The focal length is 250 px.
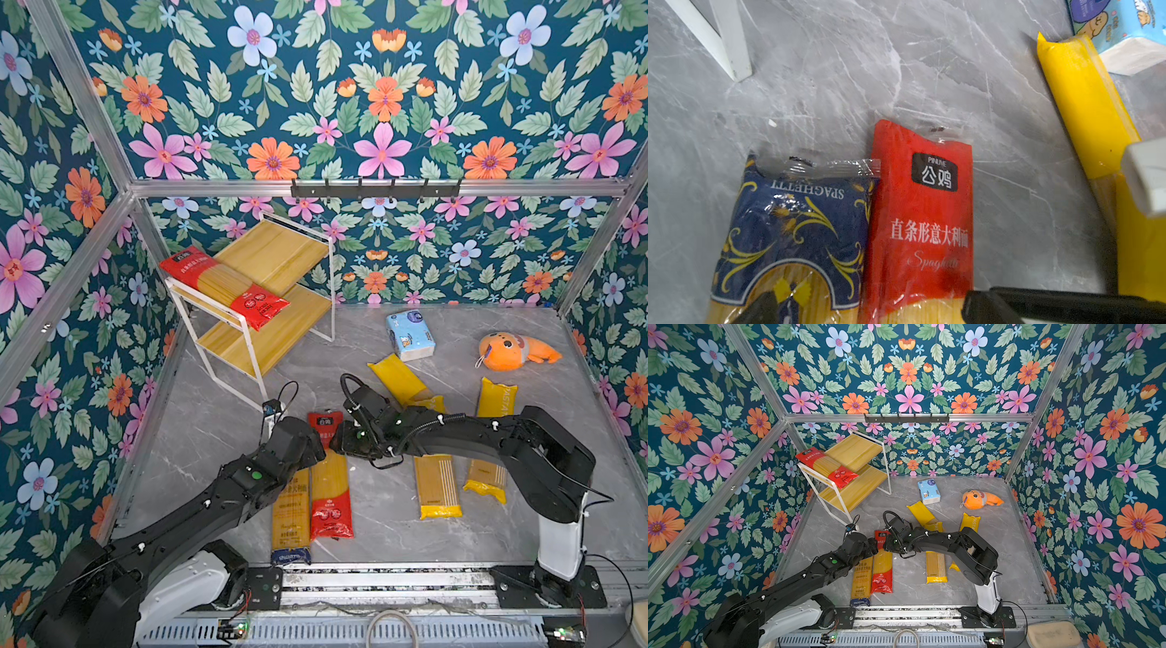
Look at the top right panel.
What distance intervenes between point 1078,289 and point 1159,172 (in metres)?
0.161

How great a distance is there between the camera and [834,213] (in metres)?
0.136

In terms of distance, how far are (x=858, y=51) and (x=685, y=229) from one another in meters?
0.166

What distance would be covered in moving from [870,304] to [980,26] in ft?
0.880

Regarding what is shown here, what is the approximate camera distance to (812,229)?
0.423ft

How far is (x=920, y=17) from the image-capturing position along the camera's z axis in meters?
0.241

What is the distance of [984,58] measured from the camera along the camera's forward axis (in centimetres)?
26.5

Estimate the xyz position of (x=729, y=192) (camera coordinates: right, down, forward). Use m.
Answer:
(-0.109, 0.017, 0.140)

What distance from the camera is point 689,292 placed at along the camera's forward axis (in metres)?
0.122

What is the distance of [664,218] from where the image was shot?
0.124 meters

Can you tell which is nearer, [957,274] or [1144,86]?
[957,274]

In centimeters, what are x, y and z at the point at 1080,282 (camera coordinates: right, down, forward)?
(16.0, 10.5, 25.0)

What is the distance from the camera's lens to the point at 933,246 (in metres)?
0.161

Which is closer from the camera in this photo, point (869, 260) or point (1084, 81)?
point (869, 260)

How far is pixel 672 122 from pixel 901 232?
0.499 ft

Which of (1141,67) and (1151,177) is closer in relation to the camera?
(1151,177)

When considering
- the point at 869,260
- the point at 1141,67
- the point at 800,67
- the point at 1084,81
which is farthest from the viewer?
the point at 1141,67

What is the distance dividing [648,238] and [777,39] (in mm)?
142

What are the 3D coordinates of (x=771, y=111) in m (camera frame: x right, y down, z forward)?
(-0.094, -0.032, 0.162)

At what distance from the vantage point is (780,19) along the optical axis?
0.179 meters

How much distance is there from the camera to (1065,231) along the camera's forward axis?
25.7 centimetres

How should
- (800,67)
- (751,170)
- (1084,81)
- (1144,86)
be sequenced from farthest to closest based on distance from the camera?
1. (1144,86)
2. (1084,81)
3. (800,67)
4. (751,170)

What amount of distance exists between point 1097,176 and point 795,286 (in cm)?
30.0
